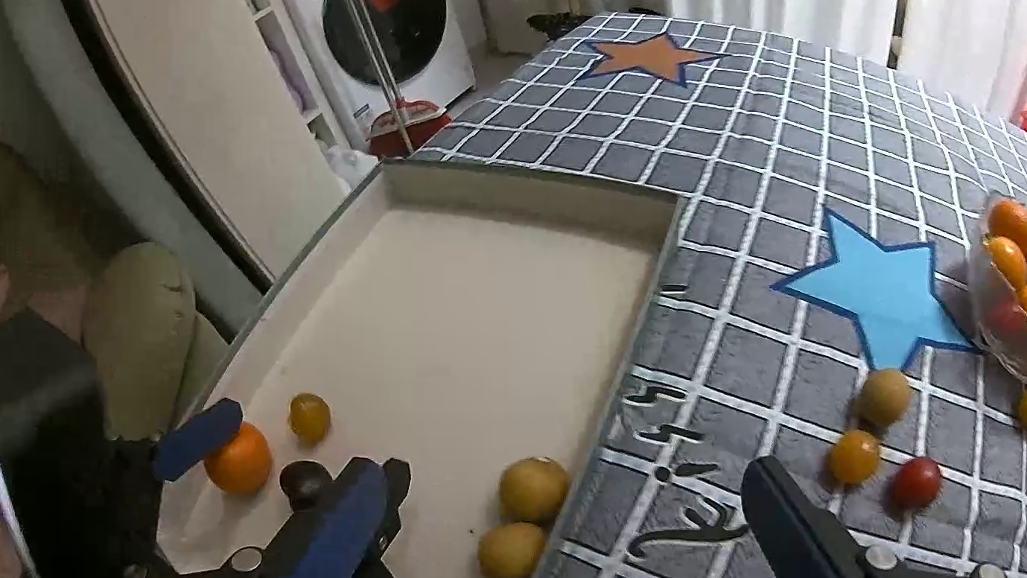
est. distance the brownish-yellow round fruit @ [534, 487] to the tray @ [463, 313] - 11 cm
camera proximity the tray vs the brownish-yellow round fruit @ [534, 487] - The brownish-yellow round fruit
